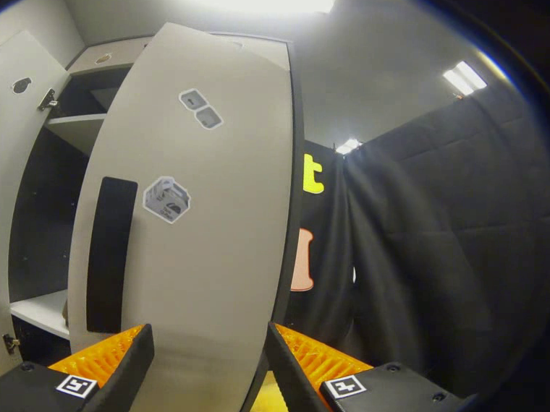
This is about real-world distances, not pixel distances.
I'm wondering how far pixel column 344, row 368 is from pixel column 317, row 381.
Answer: ~17 mm.
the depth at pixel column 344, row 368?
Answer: ~80 mm.
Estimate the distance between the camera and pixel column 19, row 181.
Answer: ~232 mm.
